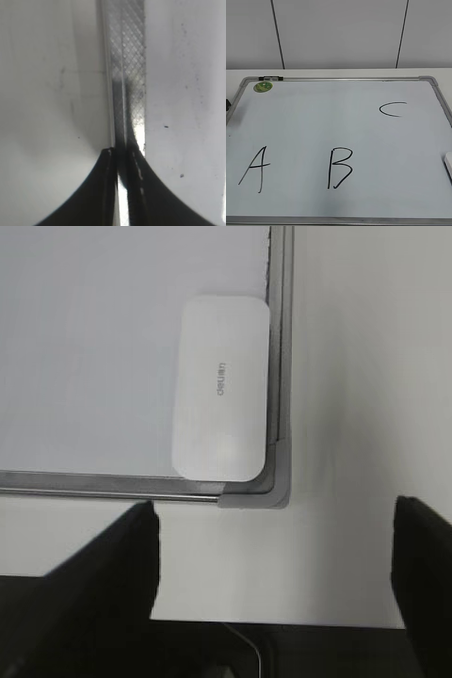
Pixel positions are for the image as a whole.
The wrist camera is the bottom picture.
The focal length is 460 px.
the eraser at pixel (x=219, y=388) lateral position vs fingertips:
Left 3.3 centimetres
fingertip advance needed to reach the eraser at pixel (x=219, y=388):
19.1 centimetres
